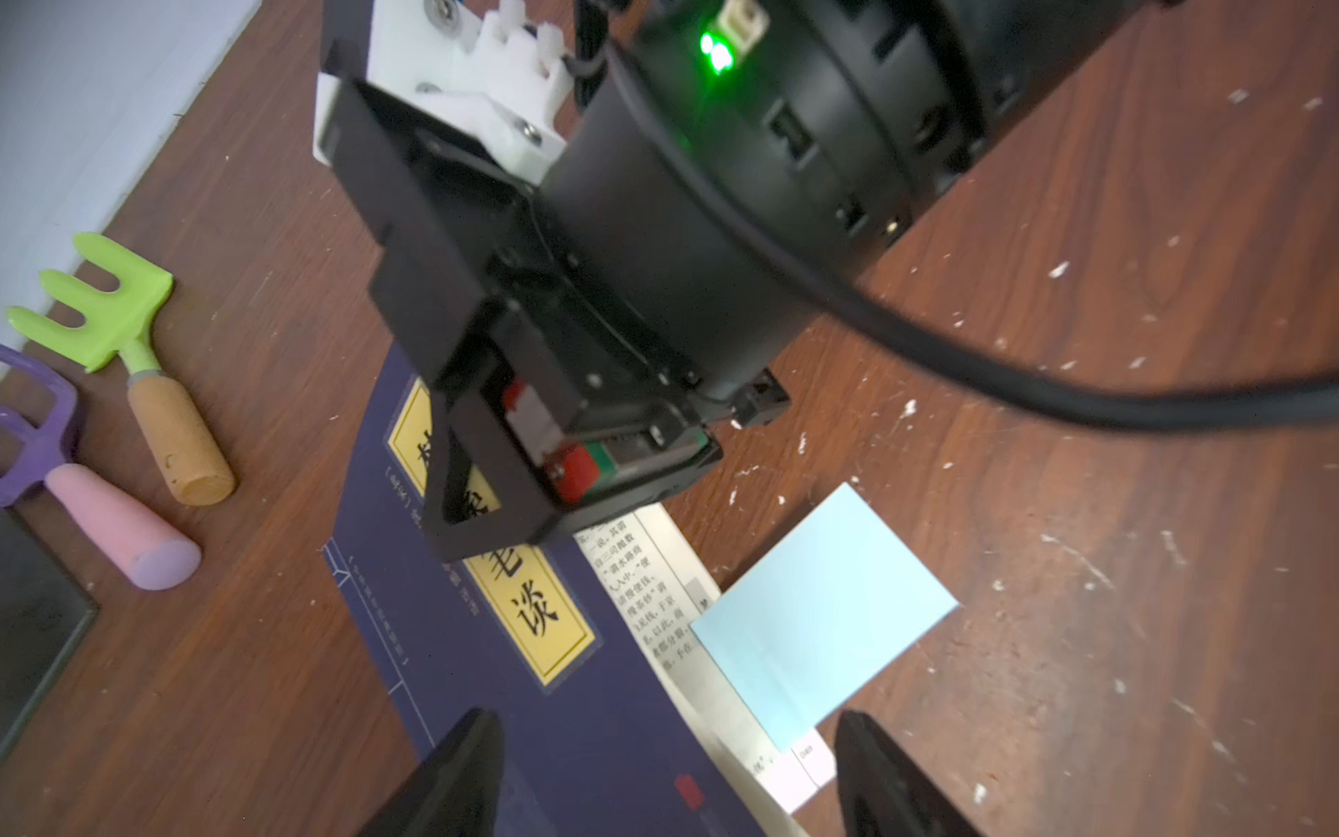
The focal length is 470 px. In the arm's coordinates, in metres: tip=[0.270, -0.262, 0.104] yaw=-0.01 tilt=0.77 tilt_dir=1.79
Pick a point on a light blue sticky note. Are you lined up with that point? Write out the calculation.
Light blue sticky note: pixel (839, 597)
Spot straight below the gripper: (722, 656)
Error right in the image ≈ 0.044 m
Error up in the image ≈ 0.019 m
Image right, in the arm's axes = (cos(yaw), sin(yaw)) = (cos(-0.01), sin(-0.01)) = (1.000, -0.010)
Image up, in the arm's axes = (-sin(yaw), cos(yaw)) = (0.010, 1.000)
Move = error right × image right + error up × image up = 0.044 × (1.000, -0.010) + 0.019 × (0.010, 1.000) = (0.044, 0.019) m
Goal = tip + move = (0.270, -0.262) + (0.044, 0.019) = (0.314, -0.243) m
Distance to move = √(0.044² + 0.019²) = 0.048 m
Lined up (within 0.02 m)? 0.048 ≥ 0.02, so no
